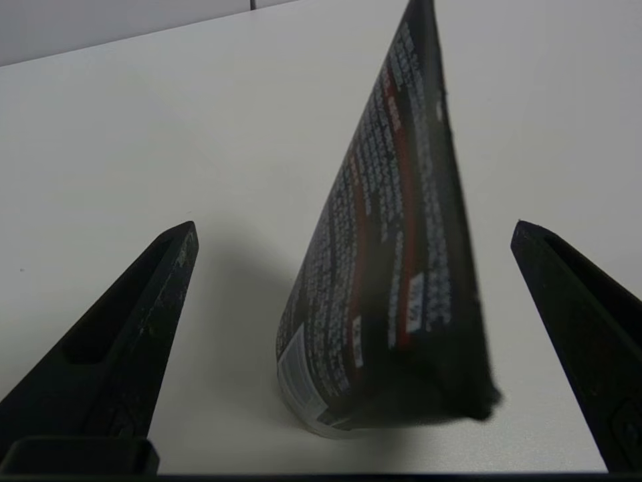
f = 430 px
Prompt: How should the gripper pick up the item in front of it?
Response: Close the jaws gently on both sides of it, so the contents aren't squeezed out.

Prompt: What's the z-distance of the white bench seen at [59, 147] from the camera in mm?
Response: Around 223 mm.

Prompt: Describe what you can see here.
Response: A dark, tapered tube-like container covered in small pale print is on a white surface between two black gripper fingers.

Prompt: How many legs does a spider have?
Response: A spider has eight legs.

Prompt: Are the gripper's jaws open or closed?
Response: Open

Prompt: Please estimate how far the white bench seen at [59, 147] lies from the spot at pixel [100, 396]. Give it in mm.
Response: Around 201 mm.

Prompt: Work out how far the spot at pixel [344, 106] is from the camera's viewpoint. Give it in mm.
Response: Around 253 mm.

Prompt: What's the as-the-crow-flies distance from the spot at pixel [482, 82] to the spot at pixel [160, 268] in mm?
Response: Around 248 mm.

